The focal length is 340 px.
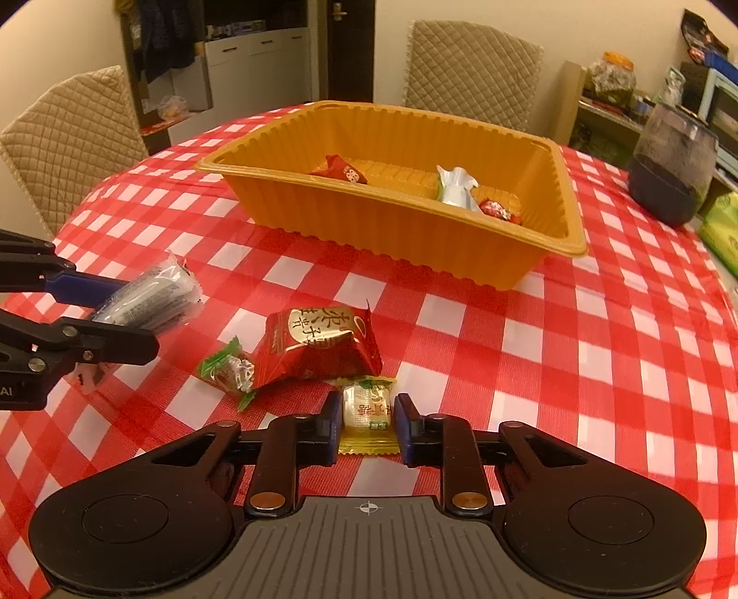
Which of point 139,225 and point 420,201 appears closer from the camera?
point 420,201

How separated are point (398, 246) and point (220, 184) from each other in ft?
0.73

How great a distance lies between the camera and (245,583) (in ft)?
0.12

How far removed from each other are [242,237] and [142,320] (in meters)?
0.14

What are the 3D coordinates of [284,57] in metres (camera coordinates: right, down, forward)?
(-0.670, -2.093, 2.113)

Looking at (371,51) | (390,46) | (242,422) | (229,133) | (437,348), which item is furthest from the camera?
(371,51)

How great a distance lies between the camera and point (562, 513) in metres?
0.05

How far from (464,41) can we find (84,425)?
1210mm

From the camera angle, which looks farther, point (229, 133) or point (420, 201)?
point (229, 133)

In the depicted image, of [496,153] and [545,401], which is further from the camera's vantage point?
[496,153]

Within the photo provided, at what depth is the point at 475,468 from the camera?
6.8cm

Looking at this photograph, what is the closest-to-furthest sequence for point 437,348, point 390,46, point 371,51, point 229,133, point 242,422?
point 242,422
point 437,348
point 229,133
point 390,46
point 371,51

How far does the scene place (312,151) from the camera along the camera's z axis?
0.34 meters

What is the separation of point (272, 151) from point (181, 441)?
28.0 centimetres

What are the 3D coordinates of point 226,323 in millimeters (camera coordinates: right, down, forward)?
(-90, 3, 205)

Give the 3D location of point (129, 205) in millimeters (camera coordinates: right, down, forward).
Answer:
(-275, -130, 311)

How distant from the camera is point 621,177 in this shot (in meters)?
0.41

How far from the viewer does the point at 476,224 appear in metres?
0.17

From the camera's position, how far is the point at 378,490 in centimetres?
14.2

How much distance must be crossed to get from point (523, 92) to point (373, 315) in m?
1.04

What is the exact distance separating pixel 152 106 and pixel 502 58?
2.17 meters

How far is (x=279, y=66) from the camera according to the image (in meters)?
2.11

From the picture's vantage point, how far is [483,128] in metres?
0.29
